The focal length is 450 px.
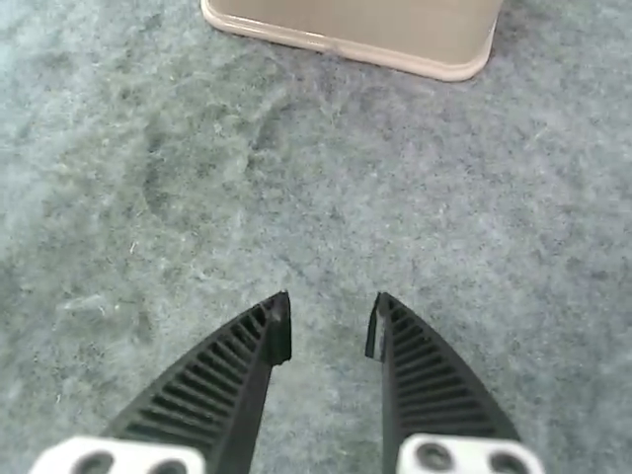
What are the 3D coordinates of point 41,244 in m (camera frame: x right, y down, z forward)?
(-0.110, 0.005, 0.184)

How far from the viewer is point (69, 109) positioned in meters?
0.210

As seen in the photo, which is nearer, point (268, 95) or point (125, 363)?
point (125, 363)

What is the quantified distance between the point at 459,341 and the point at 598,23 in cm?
17.3

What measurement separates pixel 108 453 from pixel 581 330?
0.520 ft

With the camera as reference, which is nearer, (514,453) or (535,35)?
(514,453)

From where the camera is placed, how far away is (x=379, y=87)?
8.13 inches

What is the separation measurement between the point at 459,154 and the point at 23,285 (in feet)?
0.609

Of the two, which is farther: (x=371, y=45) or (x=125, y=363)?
(x=371, y=45)

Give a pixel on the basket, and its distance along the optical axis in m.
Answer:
[355, 30], 0.204 m

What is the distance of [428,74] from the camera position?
0.676 feet

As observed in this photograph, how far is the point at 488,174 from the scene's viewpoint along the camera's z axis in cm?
18.8

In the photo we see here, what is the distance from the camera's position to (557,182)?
0.185 metres

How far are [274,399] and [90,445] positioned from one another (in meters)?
0.090

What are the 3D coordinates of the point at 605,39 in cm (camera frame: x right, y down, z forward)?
(13.9, -9.2, 21.2)

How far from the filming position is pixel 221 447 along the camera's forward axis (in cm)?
7.8

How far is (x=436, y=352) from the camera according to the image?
0.105 m

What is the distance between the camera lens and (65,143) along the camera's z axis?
7.96 inches
